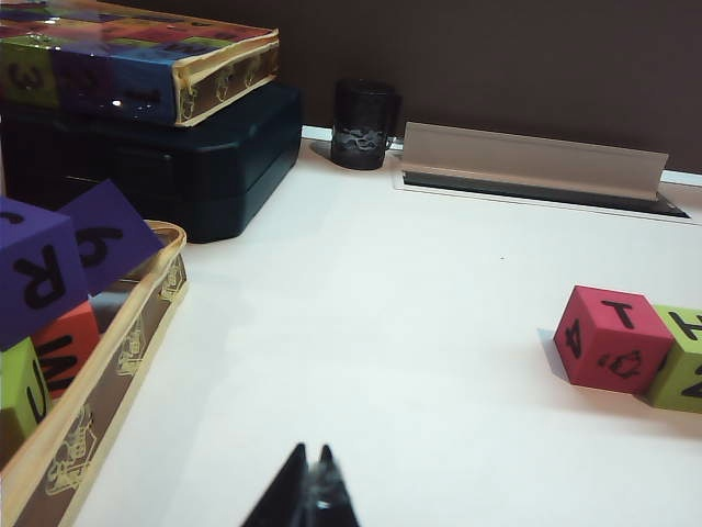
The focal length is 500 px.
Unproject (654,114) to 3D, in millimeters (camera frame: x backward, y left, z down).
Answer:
(-693, -407, -208)

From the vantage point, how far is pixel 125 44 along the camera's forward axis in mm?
453

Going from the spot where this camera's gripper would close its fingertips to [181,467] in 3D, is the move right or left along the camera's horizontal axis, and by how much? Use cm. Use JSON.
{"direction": "left", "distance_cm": 8.1}

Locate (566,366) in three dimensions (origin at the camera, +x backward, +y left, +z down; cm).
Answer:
(-35.4, -14.6, 7.2)

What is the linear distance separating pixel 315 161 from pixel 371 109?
103 mm

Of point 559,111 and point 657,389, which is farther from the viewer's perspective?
point 559,111

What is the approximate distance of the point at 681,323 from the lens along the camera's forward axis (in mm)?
334

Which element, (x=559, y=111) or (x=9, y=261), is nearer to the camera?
(x=9, y=261)

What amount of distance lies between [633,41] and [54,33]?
663 millimetres

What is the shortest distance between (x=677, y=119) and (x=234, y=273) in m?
0.65

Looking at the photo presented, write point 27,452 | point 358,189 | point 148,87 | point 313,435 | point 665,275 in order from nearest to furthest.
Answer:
point 27,452 < point 313,435 < point 148,87 < point 665,275 < point 358,189

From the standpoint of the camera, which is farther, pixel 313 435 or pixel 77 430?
pixel 313 435

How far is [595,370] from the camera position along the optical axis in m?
0.34

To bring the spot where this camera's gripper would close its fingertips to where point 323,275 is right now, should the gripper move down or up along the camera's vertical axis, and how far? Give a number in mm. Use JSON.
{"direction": "up", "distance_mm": 29}

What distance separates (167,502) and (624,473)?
24.5 cm

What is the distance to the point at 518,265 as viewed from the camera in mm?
483

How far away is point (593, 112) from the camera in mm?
693

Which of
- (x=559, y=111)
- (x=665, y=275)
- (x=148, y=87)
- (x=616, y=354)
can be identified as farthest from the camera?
(x=559, y=111)

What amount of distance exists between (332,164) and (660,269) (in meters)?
0.40

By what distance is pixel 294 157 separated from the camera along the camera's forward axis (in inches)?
24.77

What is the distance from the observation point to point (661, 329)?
1.064 feet

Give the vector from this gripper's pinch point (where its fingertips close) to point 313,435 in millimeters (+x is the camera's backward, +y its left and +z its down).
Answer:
(-186, 17, 58)

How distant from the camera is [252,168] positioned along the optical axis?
0.46m

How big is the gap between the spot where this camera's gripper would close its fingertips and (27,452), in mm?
162

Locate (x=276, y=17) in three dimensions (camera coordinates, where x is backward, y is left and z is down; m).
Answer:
(-0.643, 0.107, -0.318)

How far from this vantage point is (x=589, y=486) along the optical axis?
0.893 ft

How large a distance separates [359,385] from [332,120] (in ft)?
1.43
